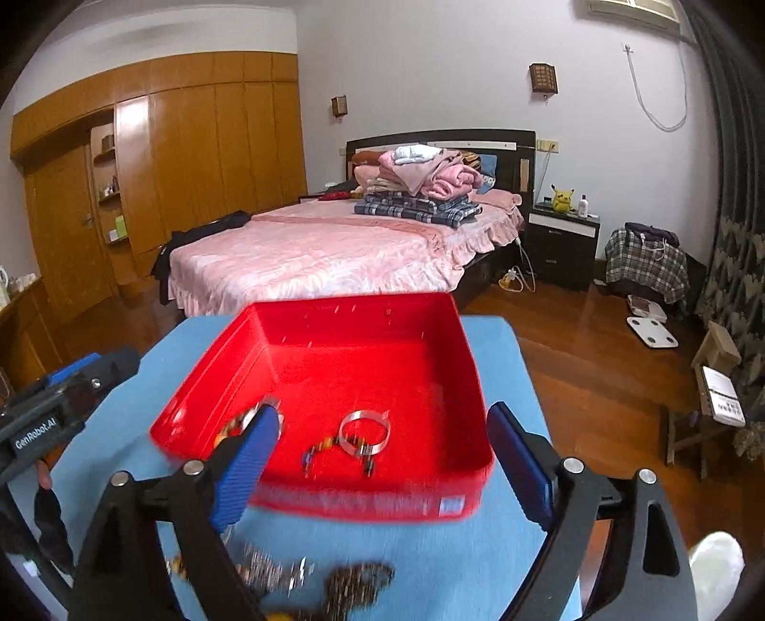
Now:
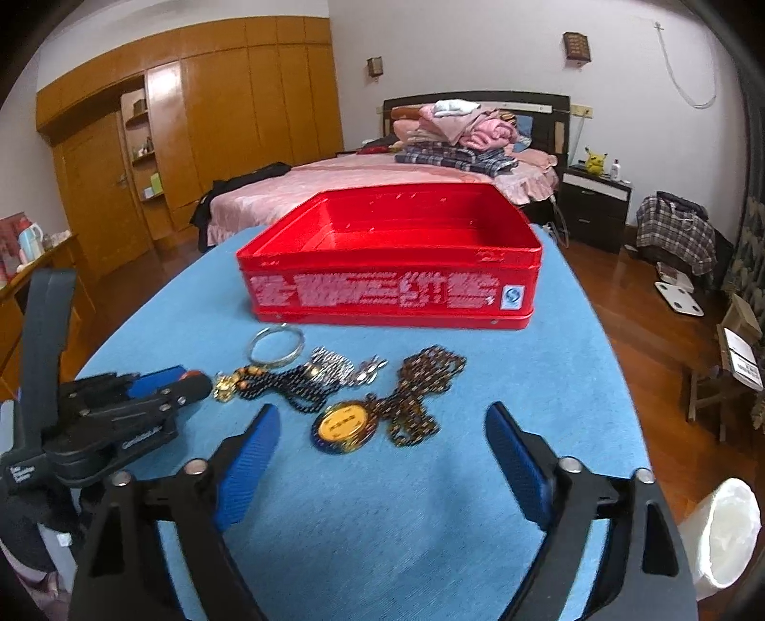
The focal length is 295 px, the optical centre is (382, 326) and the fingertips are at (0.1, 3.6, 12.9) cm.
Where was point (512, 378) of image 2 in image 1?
[446, 581]
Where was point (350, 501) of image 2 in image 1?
out of view
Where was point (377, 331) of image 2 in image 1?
[304, 524]
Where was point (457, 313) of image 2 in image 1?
[389, 516]
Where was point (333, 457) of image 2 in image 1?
out of view
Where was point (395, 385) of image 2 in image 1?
[323, 594]
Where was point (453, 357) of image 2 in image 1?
[381, 568]
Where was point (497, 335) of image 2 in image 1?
[434, 532]
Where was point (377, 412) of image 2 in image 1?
out of view
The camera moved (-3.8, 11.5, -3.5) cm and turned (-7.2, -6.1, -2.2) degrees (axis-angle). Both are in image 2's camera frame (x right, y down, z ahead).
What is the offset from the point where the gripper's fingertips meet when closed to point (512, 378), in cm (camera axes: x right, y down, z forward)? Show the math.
In image 1: (446, 581)
Lens distortion: too large to triangulate
Depth by eye ~ 17.8 cm
Right of the camera ~ 8.6 cm
Down from the camera ~ 3.5 cm
From the fingertips = (right, down, depth) - fingertips = (8.6, 3.5, 17.8) - (0.1, 3.6, 12.9) = (8.5, -0.1, 4.9) cm
Between the fingers? no
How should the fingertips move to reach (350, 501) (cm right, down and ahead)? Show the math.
In image 1: out of view, so can't triangulate
Depth by eye ~ 12.7 cm
Right of the camera ~ -1.6 cm
Down from the camera ~ 8.7 cm
From the fingertips = (right, down, depth) - fingertips = (-1.6, 8.7, 12.7) - (0.1, 3.6, 12.9) = (-1.7, 5.1, -0.2) cm
Between the fingers? no
